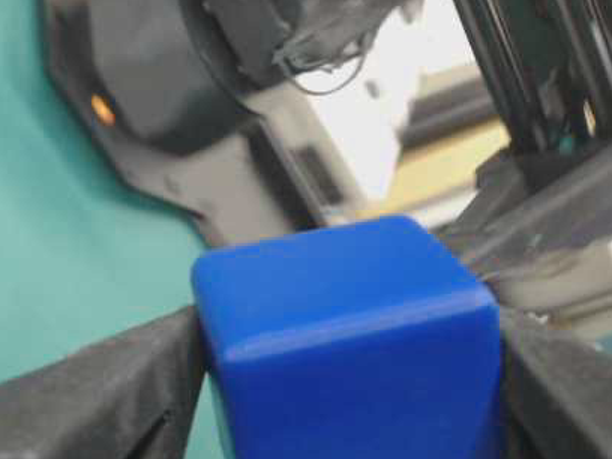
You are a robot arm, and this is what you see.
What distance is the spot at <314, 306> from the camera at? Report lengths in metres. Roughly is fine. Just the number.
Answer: 0.13
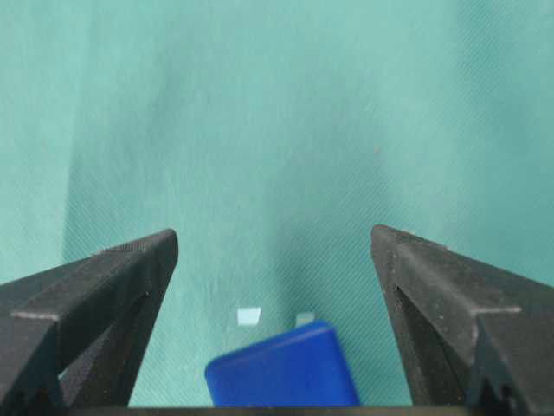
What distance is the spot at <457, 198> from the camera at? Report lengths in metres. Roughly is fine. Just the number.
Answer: 0.22
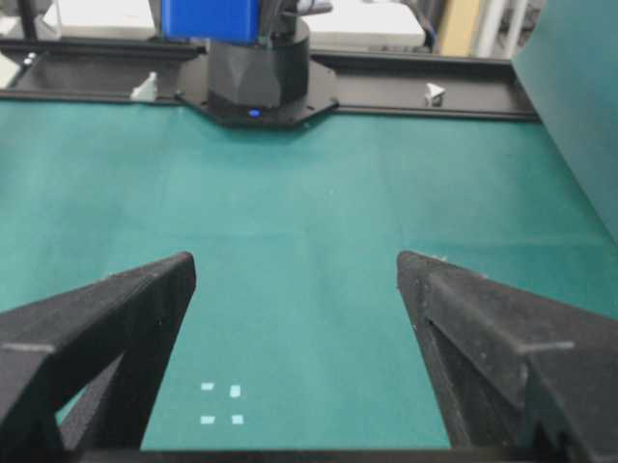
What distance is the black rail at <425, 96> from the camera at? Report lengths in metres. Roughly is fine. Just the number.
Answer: 0.79
